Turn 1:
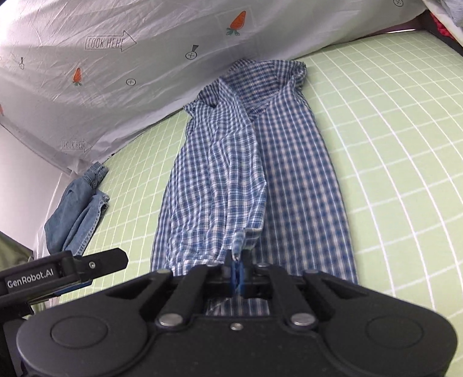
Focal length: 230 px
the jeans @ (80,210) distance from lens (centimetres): 55.4
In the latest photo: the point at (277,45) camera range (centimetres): 45.9
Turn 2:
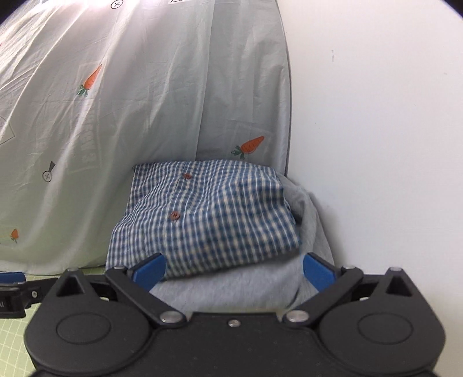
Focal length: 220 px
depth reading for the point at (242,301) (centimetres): 23.3
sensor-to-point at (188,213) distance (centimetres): 26.3
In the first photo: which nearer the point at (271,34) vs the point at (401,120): point at (401,120)
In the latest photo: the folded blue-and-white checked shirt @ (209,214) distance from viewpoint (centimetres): 24.9
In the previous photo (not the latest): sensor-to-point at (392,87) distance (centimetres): 28.4
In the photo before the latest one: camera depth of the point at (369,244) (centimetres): 18.8
